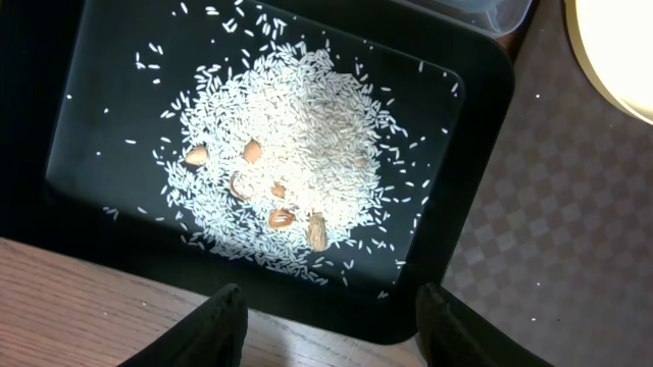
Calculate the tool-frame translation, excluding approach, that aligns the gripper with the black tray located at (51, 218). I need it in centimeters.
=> left: 17.9 cm / down: 4.1 cm
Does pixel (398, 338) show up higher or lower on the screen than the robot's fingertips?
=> lower
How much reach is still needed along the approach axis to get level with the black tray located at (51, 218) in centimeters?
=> 10.9 cm
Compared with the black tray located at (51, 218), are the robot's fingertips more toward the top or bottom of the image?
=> bottom
